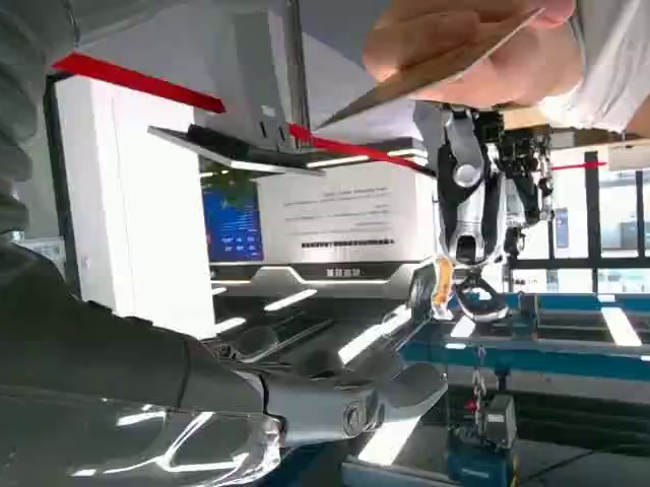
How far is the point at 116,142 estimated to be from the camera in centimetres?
298.1

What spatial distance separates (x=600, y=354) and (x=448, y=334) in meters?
1.197

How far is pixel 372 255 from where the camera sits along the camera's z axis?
662.9cm

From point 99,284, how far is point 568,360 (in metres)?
3.540

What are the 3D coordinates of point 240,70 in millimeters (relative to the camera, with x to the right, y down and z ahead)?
(-236, -482, 1223)

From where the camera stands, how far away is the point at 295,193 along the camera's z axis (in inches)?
282.03

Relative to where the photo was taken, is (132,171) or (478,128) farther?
(132,171)

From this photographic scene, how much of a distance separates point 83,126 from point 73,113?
0.132 metres

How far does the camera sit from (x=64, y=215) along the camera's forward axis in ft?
9.857

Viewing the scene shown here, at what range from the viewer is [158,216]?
322.9 cm

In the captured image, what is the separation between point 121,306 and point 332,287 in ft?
14.004

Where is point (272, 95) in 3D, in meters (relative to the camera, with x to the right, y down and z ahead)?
(-0.157, -0.446, 1.328)

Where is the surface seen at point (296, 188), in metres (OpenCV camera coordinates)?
(-0.467, -0.896, 7.149)

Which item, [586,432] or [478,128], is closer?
[478,128]

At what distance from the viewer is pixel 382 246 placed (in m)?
6.561

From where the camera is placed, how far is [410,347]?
13.507 feet

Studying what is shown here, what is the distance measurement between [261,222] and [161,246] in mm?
4225

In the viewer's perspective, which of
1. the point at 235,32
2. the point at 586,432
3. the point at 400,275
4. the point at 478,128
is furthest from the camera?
the point at 400,275

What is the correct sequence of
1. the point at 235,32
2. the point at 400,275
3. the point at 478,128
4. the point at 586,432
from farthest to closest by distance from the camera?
the point at 400,275 > the point at 586,432 > the point at 478,128 > the point at 235,32

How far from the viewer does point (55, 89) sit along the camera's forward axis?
298.1cm

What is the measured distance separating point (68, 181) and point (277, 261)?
4489 millimetres

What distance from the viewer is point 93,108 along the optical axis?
2.864 metres
